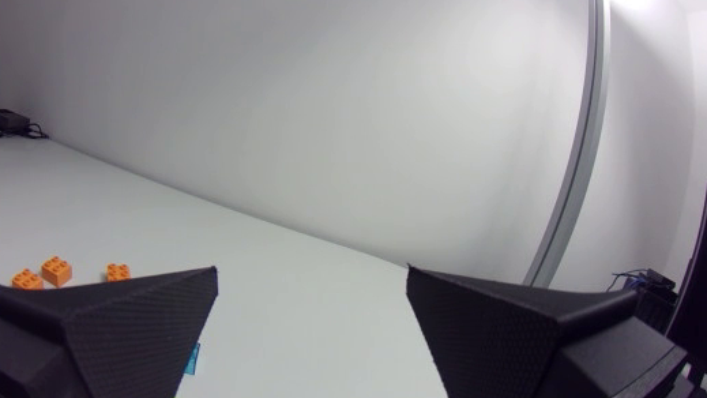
**What's the distance from my viewpoint to the spot at pixel 563,126?
A. 0.794m
B. 0.514m**
A

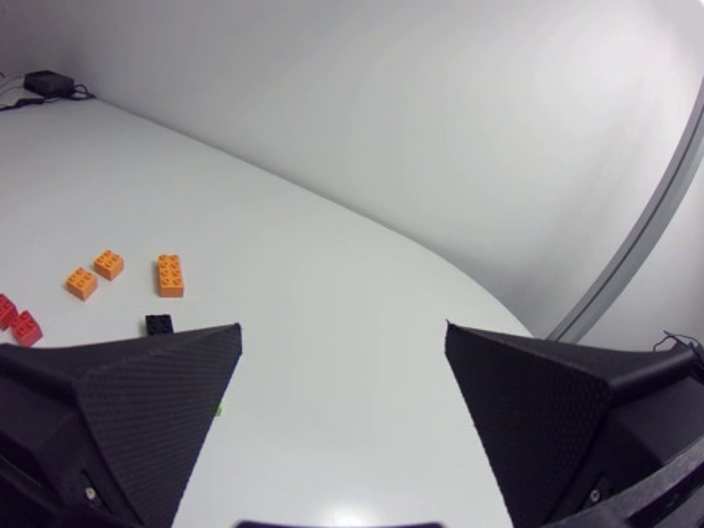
**What's the distance from my viewpoint to the spot at pixel 631,170?
A. 1.313m
B. 2.717m
C. 0.635m
D. 5.623m**
C

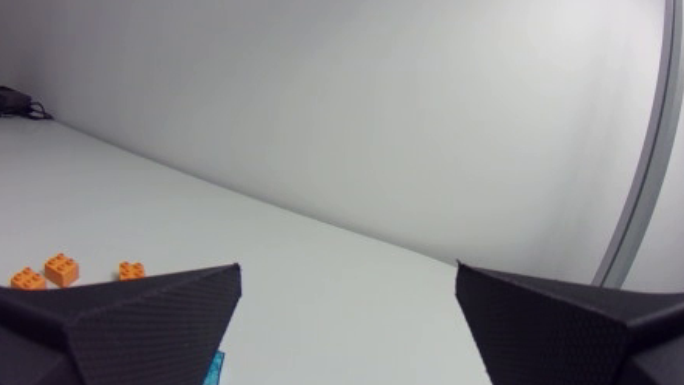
**What's the distance from my viewpoint to the spot at pixel 423,0?
A. 1.137m
B. 0.250m
C. 0.686m
D. 0.414m**
C

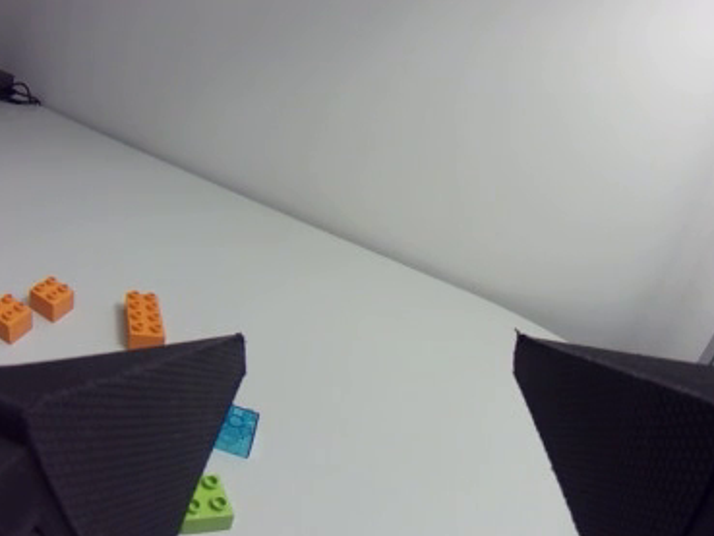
**What's the distance from my viewpoint to the spot at pixel 416,324?
A. 0.588m
B. 0.272m**
A

